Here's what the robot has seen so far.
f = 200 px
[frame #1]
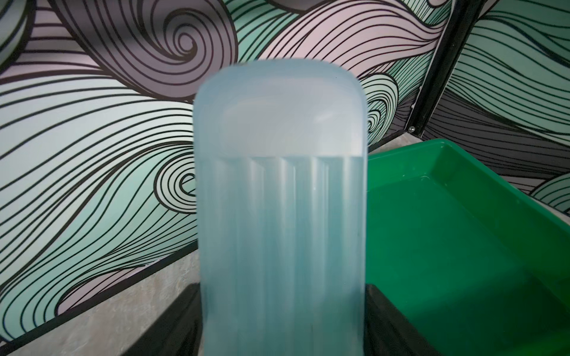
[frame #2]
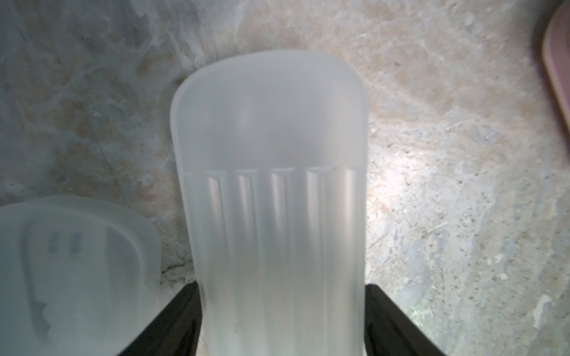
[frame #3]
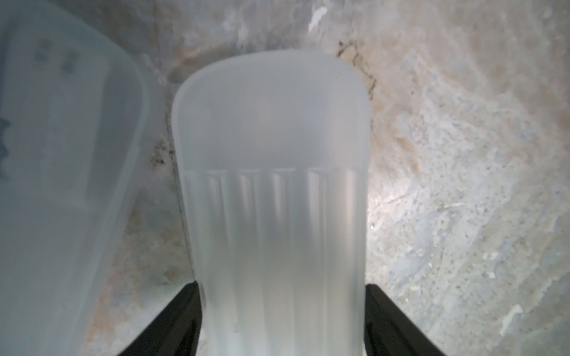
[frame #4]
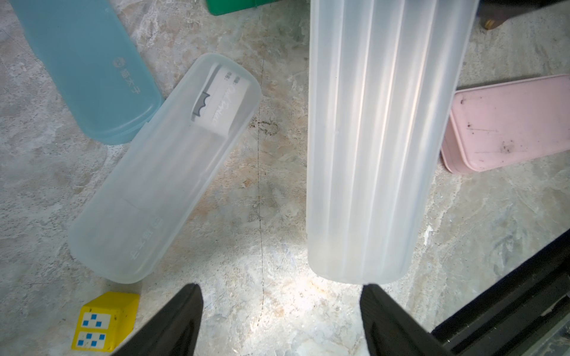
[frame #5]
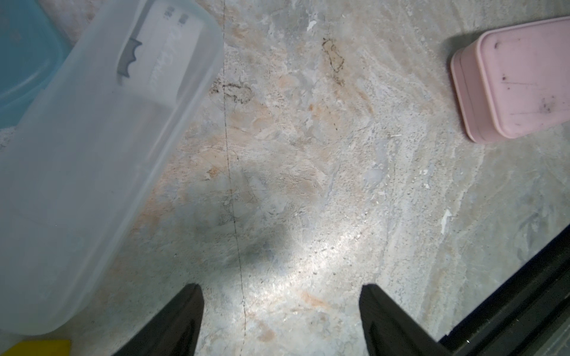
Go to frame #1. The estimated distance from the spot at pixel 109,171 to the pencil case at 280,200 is 23.3 cm.
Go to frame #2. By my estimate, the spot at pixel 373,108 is 9.8 cm from the camera.
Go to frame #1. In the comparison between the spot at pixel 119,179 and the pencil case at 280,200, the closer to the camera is the pencil case at 280,200.
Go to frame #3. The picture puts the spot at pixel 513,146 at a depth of 10.7 cm.
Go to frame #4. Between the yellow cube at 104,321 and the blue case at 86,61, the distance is 21.5 cm.
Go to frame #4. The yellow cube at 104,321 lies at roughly 15.1 cm from the camera.
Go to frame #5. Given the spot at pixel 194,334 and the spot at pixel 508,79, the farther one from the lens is the spot at pixel 508,79.
